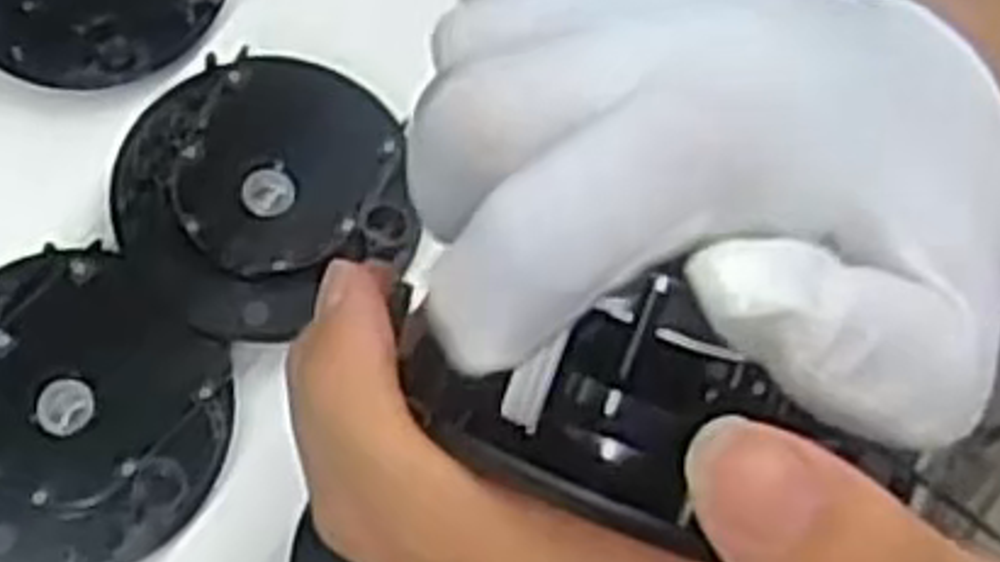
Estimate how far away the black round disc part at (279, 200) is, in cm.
46.7
